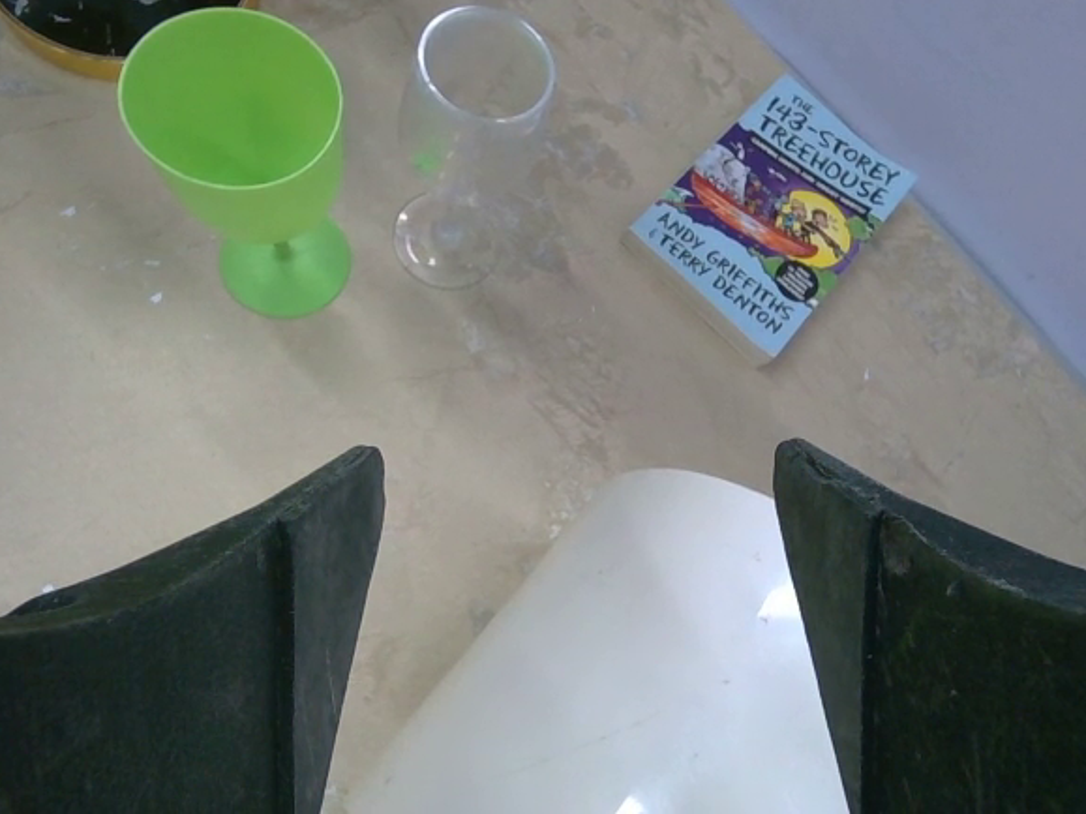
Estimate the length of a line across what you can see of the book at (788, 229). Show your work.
True size ≈ 13.0 cm
Opposite edges: (701, 155), (841, 274)
Size in pixels = √((841 - 701)² + (274 - 155)²) = 184 px
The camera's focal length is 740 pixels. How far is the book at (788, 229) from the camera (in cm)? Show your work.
Distance = focal length × true size / size in pixels = 740 × 13.0 / 184 = 52.3 cm
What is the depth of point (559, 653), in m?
0.24
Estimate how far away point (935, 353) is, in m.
0.55
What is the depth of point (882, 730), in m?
0.10
